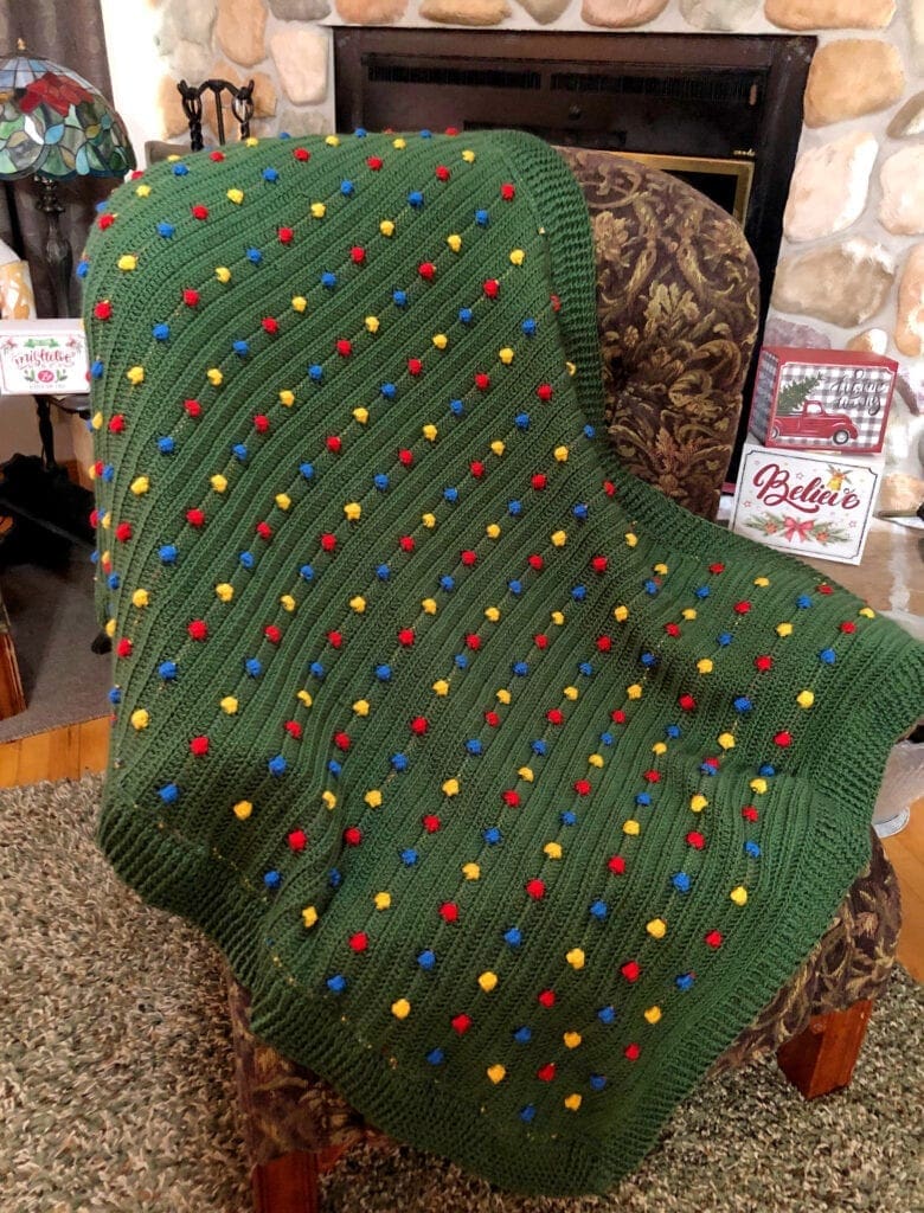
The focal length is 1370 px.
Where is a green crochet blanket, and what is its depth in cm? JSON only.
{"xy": [451, 656], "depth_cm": 143.5}
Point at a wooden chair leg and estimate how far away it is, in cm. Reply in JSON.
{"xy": [826, 1051], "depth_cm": 159.5}
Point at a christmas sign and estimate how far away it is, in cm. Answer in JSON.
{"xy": [806, 502], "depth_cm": 176.4}
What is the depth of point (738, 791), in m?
1.41
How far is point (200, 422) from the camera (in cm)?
129.7
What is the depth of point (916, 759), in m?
1.67
